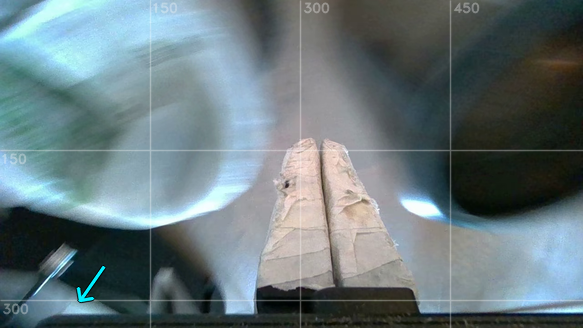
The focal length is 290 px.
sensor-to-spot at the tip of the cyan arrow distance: 461 millimeters.
